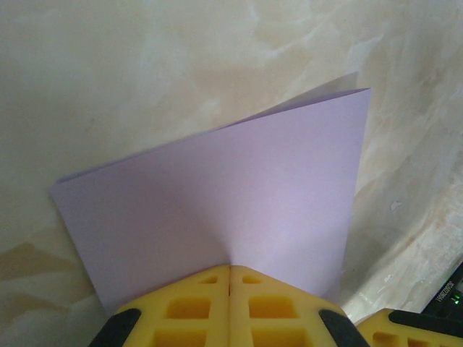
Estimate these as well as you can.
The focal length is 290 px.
gripper advance needed to reach the paper at (253, 193)	0.008 metres.
the paper at (253, 193) offset above or below gripper aim (wrist camera)	0.028 metres up.
the paper at (253, 193) horizontal offset from tool tip	0.007 metres right.
